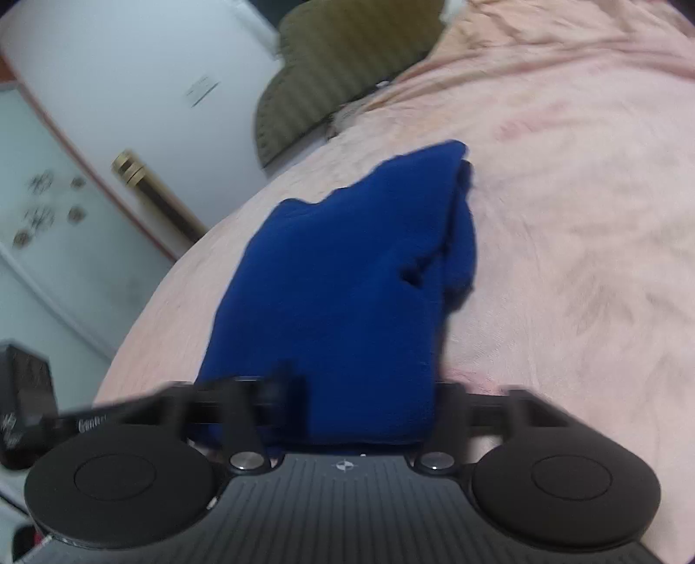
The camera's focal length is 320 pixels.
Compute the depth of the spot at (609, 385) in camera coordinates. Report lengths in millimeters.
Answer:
Approx. 81 mm.
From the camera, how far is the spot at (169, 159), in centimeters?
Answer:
Approx. 136.9 cm.
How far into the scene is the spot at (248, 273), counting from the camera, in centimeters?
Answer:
Approx. 26.4 cm.
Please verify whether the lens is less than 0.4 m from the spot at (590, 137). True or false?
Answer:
True.
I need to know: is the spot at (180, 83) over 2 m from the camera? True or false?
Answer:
False.
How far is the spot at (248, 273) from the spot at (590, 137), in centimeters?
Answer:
Approx. 29.2 cm.
